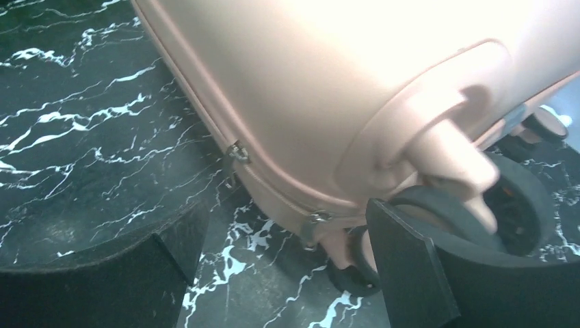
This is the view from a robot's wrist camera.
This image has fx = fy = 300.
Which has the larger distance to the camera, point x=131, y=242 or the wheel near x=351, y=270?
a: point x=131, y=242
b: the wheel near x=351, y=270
b: the wheel near x=351, y=270
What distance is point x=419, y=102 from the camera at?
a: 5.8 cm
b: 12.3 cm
b: 12.3 cm
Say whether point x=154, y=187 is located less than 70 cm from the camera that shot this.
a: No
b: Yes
b: Yes
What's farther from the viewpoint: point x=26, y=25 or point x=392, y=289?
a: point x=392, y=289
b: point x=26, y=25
b: point x=26, y=25
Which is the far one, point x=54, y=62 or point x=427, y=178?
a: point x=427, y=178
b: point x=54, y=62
b: point x=54, y=62
